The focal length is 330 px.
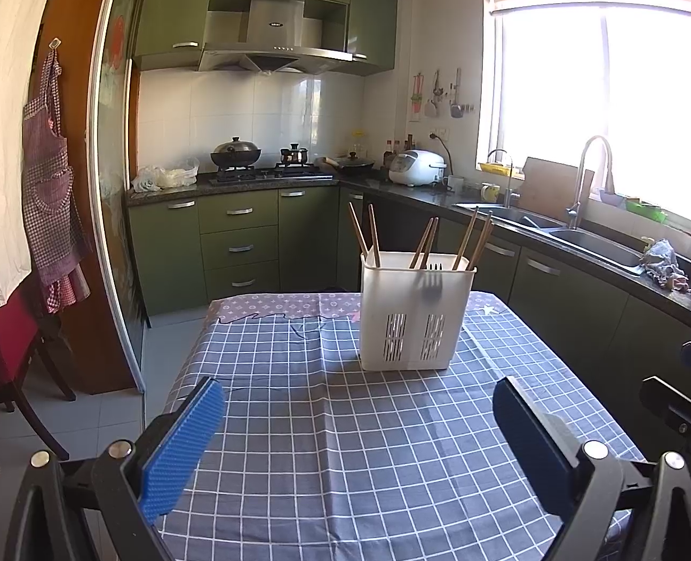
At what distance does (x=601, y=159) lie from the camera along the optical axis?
1.06 meters

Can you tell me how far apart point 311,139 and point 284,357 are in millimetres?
2162

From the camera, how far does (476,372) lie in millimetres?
436

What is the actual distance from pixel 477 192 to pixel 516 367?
4.776ft

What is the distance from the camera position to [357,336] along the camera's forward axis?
0.52 meters

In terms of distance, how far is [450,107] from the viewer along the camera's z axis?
1.73m

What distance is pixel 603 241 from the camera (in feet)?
3.23

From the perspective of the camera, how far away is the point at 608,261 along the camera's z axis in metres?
0.72

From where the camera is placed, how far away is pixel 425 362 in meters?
0.44

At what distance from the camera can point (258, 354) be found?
1.543ft

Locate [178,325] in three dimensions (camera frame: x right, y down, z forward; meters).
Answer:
(-1.007, 0.261, 1.785)

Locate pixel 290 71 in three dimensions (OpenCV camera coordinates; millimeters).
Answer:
(-407, -1494, 1979)

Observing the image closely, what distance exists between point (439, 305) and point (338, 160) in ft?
6.22

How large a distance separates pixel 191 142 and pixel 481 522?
2.33 m

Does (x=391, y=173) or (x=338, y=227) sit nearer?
(x=391, y=173)

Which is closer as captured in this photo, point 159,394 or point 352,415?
point 352,415
